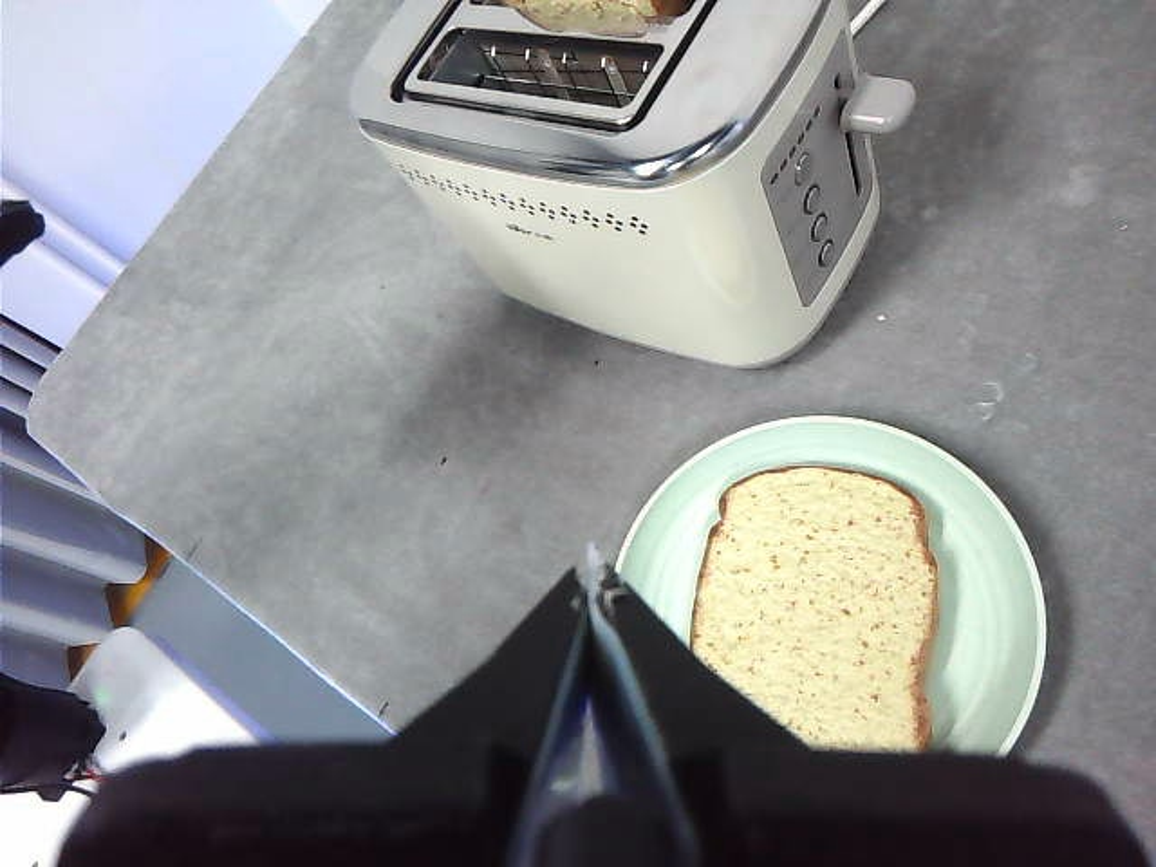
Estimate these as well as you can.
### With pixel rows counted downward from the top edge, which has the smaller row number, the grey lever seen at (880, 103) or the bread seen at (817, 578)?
the grey lever

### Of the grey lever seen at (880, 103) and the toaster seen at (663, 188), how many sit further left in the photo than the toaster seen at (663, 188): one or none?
none

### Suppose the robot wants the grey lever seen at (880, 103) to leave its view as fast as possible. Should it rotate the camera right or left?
left

